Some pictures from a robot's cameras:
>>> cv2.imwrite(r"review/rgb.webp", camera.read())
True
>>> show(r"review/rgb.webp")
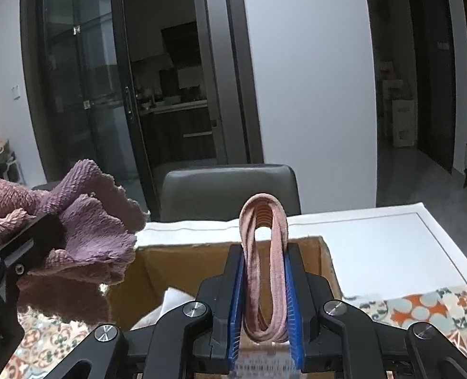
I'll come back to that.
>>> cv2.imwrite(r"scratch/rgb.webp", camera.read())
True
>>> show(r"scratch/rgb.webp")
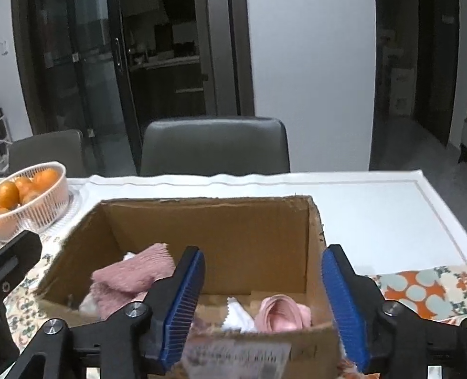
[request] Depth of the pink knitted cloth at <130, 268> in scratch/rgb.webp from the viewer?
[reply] Around 231 mm.
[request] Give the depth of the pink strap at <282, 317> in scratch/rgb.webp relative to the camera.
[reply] Around 260 mm.
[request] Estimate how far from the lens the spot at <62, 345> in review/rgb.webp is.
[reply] Around 379 mm.
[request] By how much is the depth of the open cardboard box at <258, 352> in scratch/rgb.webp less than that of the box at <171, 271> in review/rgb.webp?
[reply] 193 mm.
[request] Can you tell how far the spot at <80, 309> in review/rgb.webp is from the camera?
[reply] Around 150 mm.
